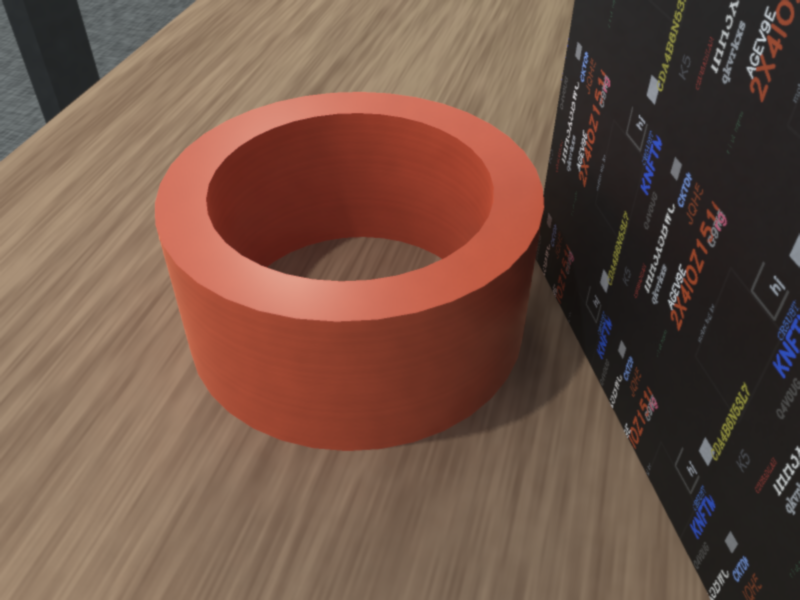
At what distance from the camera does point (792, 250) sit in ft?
0.414

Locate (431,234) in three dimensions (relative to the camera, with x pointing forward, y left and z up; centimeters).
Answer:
(25.2, -1.0, 2.2)

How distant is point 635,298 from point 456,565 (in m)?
0.077

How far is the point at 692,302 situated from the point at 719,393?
0.019 metres

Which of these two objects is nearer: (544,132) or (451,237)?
(451,237)

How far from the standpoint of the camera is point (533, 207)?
0.196 meters

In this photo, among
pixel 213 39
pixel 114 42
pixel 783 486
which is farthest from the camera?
pixel 114 42

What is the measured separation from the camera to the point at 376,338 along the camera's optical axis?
17.0 centimetres

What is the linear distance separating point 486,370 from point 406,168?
0.075m

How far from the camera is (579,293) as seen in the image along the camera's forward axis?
22.0 cm

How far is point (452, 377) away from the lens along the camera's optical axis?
190mm

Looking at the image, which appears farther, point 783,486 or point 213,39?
point 213,39

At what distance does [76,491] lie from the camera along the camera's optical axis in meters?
0.190

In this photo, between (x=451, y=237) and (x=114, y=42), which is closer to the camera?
(x=451, y=237)

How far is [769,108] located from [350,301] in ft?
0.297

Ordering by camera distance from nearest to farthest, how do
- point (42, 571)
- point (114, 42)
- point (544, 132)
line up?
point (42, 571), point (544, 132), point (114, 42)

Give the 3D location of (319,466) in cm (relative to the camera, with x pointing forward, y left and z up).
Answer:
(19.5, 2.1, -4.3)

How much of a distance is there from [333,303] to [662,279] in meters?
0.074

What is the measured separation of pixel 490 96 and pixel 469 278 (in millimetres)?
182

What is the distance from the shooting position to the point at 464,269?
0.178 m

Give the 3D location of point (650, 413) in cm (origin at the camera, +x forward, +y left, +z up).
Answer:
(18.6, -6.1, -2.8)

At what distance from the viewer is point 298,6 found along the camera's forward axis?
0.405m

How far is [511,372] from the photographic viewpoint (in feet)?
0.716
